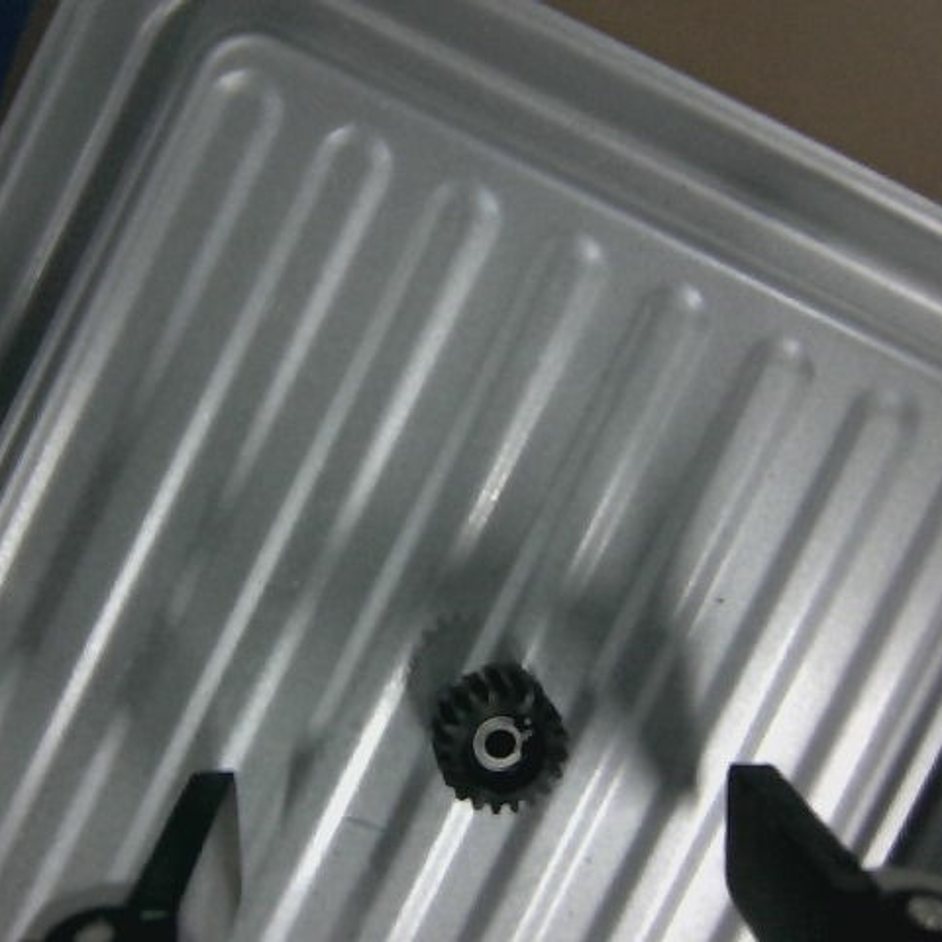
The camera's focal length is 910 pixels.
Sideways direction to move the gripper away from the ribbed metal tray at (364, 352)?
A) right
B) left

A

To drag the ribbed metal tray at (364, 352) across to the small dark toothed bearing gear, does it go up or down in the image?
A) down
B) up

A

